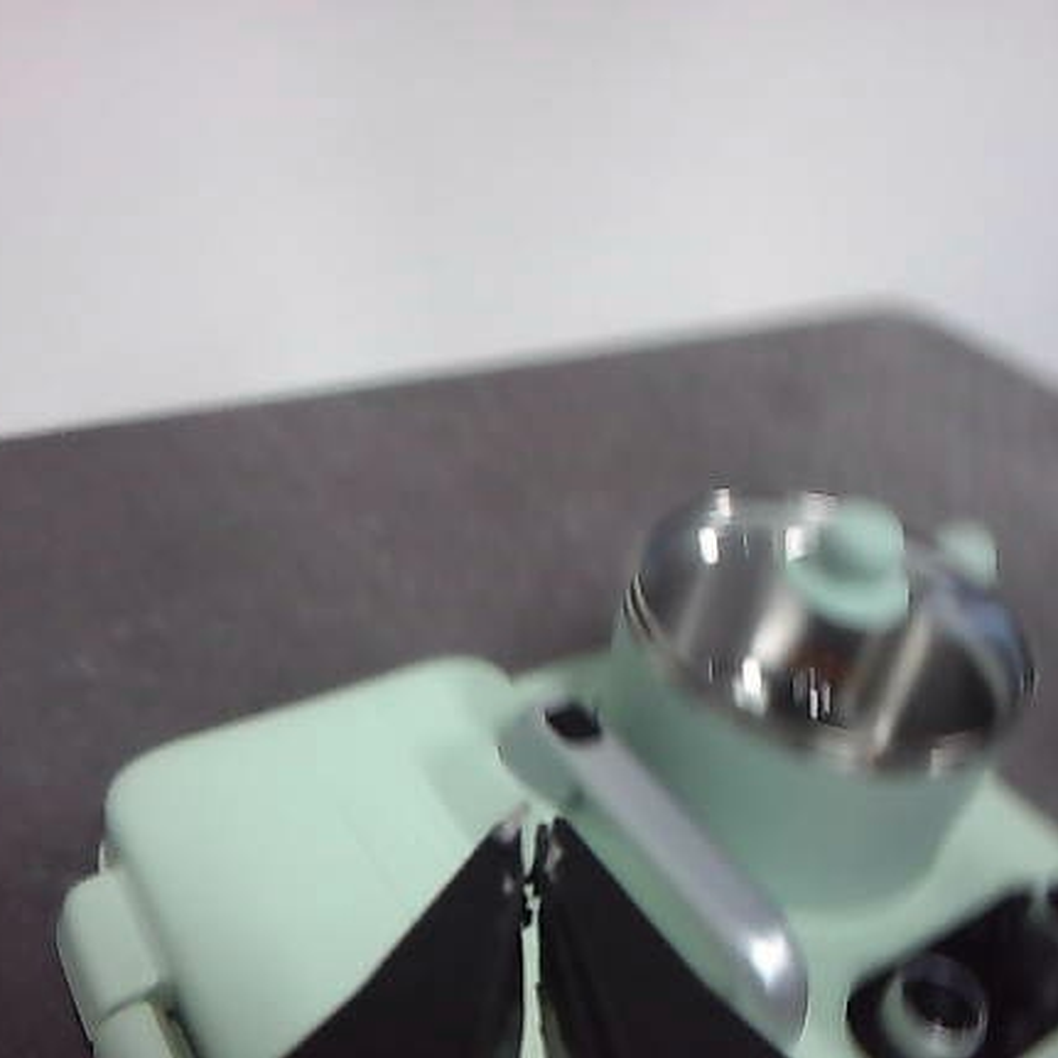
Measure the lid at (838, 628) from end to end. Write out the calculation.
True span: about 15.6 cm
Opposite edges: (635, 580), (1032, 674)
Span in the image = sqrt((1032 - 635)^2 + (674 - 580)^2) = 408 px
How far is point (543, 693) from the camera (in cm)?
50.4
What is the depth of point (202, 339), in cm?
74.7
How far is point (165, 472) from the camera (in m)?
0.698
